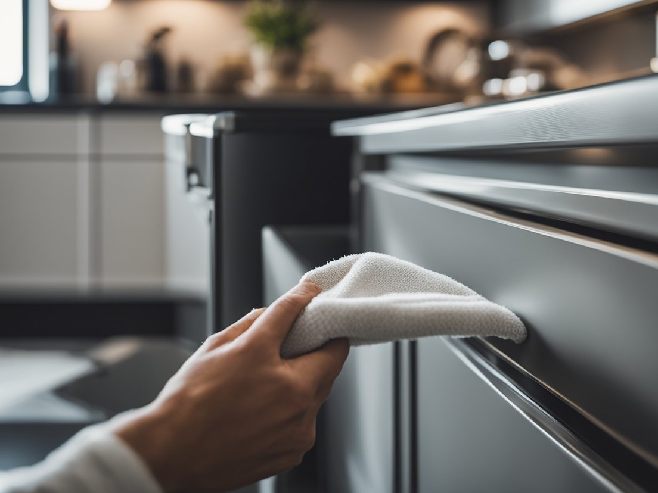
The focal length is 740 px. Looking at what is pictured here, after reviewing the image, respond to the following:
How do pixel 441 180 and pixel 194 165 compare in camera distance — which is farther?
pixel 194 165

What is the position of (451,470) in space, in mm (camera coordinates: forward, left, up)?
(438, -73, -133)

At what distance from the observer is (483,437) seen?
0.39 metres

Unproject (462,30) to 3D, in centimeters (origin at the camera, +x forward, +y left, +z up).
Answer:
(327, -59, 96)

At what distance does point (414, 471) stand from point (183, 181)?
2.14 feet

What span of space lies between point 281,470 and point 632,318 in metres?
0.18

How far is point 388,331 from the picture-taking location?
0.35 m

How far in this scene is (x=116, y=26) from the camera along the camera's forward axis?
125 inches

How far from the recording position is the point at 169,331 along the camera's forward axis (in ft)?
8.84

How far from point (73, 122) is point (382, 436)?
236cm

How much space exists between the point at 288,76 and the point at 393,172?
7.47ft

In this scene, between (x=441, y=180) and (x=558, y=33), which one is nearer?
(x=441, y=180)

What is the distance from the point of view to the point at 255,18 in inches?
116

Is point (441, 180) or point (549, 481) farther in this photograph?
point (441, 180)

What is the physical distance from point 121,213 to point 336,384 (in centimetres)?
206

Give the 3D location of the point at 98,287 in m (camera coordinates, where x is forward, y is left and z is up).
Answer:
(2.63, 0.82, -0.15)

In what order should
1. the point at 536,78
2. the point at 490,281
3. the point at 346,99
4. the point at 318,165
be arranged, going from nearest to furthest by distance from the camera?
the point at 490,281, the point at 318,165, the point at 536,78, the point at 346,99

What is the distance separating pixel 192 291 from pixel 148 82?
37.0 inches

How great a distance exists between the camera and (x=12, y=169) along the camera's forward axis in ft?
8.65

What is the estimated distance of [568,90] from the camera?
1.08 feet

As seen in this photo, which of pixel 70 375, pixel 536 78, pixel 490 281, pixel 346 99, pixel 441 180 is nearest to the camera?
pixel 490 281

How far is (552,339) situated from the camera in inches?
13.9

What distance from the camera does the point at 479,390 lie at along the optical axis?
405 millimetres
